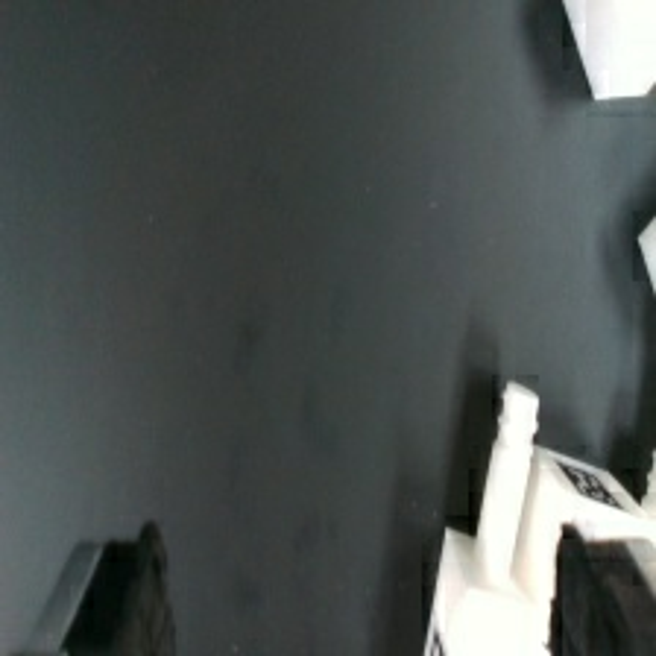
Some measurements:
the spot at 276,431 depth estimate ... 20.0 cm.
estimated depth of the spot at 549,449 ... 20.9 cm.
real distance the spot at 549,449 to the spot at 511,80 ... 9.3 cm.
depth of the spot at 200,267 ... 18.9 cm.
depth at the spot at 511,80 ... 18.7 cm.
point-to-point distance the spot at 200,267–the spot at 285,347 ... 3.9 cm.
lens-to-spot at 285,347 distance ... 19.5 cm.
